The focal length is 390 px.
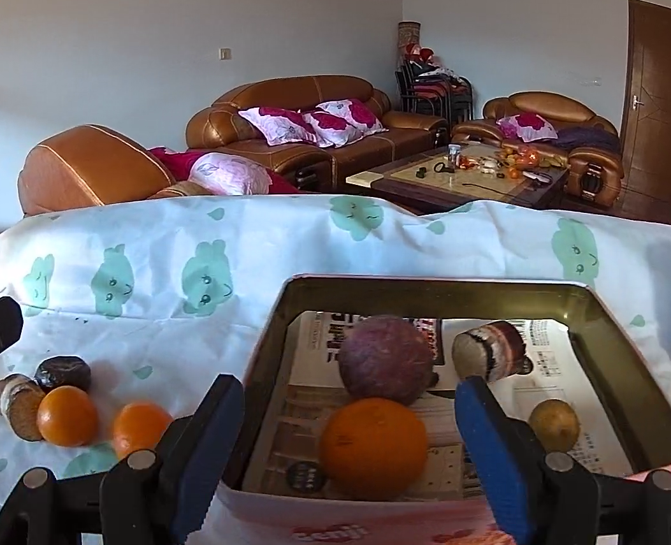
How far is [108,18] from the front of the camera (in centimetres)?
170.2

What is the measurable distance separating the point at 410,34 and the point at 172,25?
115.52 inches

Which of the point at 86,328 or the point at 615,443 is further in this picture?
the point at 86,328

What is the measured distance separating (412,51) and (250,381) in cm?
437.7

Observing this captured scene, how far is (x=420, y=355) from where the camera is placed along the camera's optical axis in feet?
0.591

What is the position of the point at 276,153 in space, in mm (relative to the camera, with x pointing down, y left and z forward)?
(-657, 325, 2077)

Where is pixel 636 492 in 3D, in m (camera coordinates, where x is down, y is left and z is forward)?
(0.048, -0.065, 0.056)

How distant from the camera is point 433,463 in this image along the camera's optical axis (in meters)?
0.169

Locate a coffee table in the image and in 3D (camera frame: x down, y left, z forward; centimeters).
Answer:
(463, 185), at (-37.6, -55.0, 159.9)

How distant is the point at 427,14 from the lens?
146.95 inches

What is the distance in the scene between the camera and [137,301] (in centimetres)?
28.9

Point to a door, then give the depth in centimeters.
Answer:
[662, 108], 268.4 centimeters

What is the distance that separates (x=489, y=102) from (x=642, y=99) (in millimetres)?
1709

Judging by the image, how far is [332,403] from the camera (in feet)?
0.685

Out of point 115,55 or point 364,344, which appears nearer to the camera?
point 364,344

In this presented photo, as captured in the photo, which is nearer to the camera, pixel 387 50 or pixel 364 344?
pixel 364 344

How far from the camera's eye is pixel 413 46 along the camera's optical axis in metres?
3.726

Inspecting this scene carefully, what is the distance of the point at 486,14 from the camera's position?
132.38 inches

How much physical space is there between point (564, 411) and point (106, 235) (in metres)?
0.360
